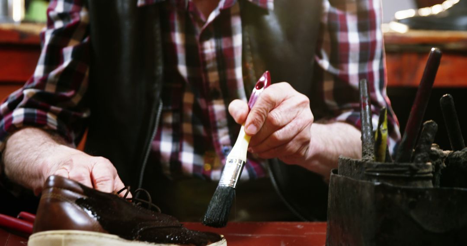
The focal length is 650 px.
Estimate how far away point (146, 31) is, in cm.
125.8
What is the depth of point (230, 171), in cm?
85.9
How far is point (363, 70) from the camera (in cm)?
129.0
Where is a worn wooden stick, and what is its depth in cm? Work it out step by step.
Pixel: (366, 123)
Endpoints: (363, 78), (369, 159)
Span in the image = sqrt((369 - 363)**2 + (159 - 78)**2) = 81 px
Physical span ~ 9.7 cm
Distance = focal length * physical span / span in the image = 650 * 9.7 / 81 = 77.8 cm
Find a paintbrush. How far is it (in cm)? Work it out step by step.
Pixel: (232, 168)
Endpoints: (212, 226), (267, 70)
Span in the image = sqrt((267 - 212)**2 + (226 - 70)**2) = 165 px
Physical span ~ 21.6 cm
Distance = focal length * physical span / span in the image = 650 * 21.6 / 165 = 85.1 cm
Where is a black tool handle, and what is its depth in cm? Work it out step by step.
Pixel: (419, 107)
Endpoints: (401, 162), (437, 48)
Span in the image = sqrt((437 - 401)**2 + (162 - 48)**2) = 120 px
Physical span ~ 12.4 cm
Distance = focal length * physical span / span in the image = 650 * 12.4 / 120 = 67.2 cm
